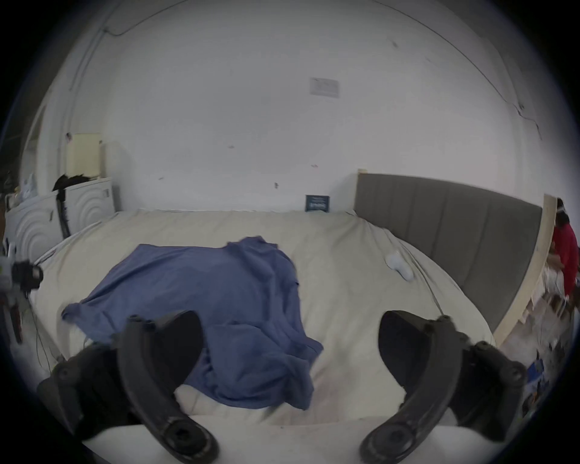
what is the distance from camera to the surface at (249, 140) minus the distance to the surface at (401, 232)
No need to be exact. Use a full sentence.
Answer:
Behind the surface at (401, 232), at a greater camera distance, sits the surface at (249, 140), by 48 centimetres.
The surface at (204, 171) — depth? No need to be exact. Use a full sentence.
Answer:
The distance from the camera to the surface at (204, 171) is 116 centimetres.
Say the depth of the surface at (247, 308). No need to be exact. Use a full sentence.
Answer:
The z-distance from the camera to the surface at (247, 308) is 34 centimetres.
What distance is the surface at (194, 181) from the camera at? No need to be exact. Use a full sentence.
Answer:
From the viewpoint of this photo, the surface at (194, 181) is 118 centimetres away.
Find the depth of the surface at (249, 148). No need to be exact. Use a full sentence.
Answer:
The surface at (249, 148) appears at a camera distance of 113 centimetres.
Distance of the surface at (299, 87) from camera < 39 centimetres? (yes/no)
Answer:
no
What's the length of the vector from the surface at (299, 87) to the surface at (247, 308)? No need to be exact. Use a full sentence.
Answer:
The distance from the surface at (299, 87) to the surface at (247, 308) is 140 centimetres.
